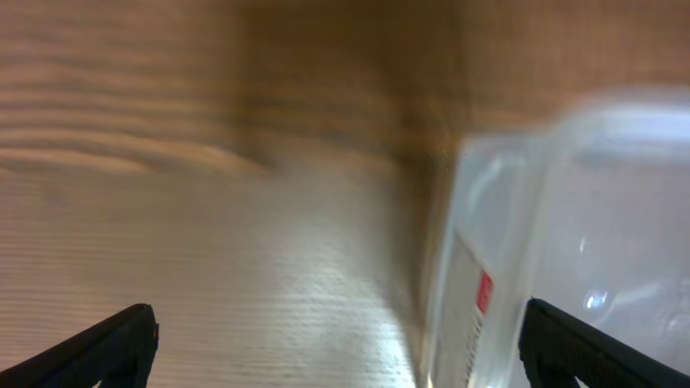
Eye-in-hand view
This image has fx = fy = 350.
Question: Estimate how far from the lens the spot at column 231, row 47 is. Measure in millimetres.
Answer: around 171mm

Question: Estimate how far from the lens the spot at column 552, row 16 is. Measure in millimetres.
Answer: around 166mm

Question: Estimate how far from the lens the spot at column 52, row 310 is. Measure in millimetres.
Answer: around 199mm

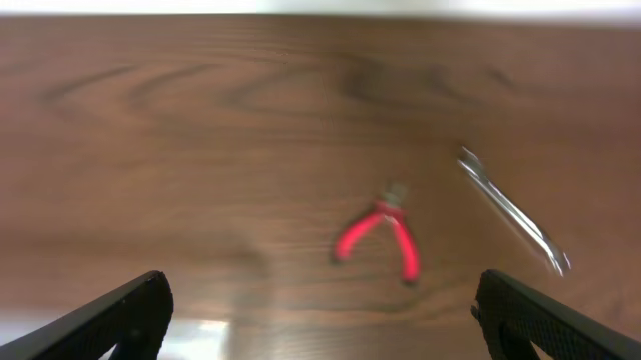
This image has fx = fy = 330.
Question: Estimate how far from the lens the spot at column 562, row 53 is. Measure in millimetres.
Answer: around 395mm

Question: Estimate how far from the lens the spot at column 374, row 104 is. Measure in millimetres.
Answer: around 372mm

Question: Estimate how far from the lens the spot at column 557, row 143 is. Measure in millimetres.
Answer: around 377mm

